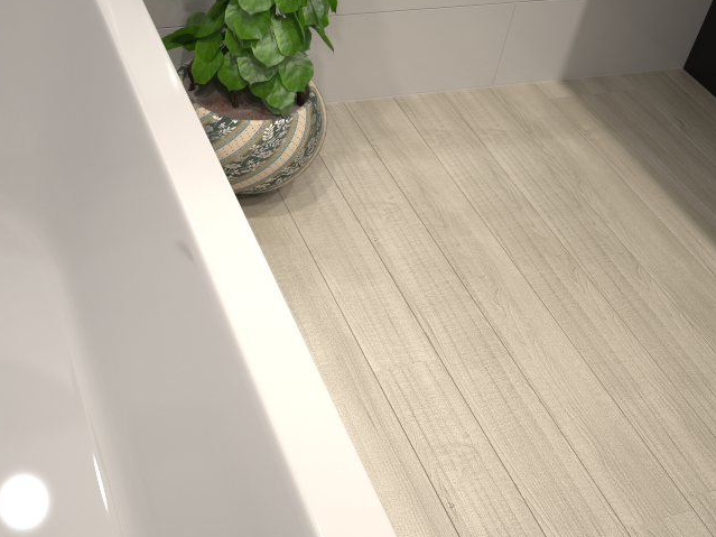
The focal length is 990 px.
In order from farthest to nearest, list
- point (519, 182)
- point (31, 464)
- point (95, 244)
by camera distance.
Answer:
point (519, 182), point (95, 244), point (31, 464)

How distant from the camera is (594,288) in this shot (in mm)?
2439

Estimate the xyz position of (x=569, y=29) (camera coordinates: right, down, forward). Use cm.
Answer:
(63, -71, 302)

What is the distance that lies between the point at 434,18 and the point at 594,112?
60cm

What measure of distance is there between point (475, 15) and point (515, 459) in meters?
1.37

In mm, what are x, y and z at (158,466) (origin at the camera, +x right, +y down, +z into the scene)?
(-317, 315, 1560)

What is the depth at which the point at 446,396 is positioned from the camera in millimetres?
2104

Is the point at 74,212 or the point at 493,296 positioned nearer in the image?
the point at 74,212

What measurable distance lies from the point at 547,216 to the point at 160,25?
3.62 feet

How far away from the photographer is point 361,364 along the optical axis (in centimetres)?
213

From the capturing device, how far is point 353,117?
9.26 feet

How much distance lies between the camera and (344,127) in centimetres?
278

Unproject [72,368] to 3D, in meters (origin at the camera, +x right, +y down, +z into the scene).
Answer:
(-0.57, 0.20, 1.94)

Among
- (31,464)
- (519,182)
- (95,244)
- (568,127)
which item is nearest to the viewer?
(31,464)

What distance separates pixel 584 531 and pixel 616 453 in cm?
22

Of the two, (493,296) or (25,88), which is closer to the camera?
(25,88)

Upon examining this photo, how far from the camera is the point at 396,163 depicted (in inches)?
106

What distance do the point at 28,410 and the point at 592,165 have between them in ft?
5.59

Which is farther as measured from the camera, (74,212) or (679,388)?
(679,388)

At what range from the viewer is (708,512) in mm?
1998

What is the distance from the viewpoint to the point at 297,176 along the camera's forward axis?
242 cm

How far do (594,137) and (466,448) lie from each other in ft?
4.18

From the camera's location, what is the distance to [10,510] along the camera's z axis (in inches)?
66.1
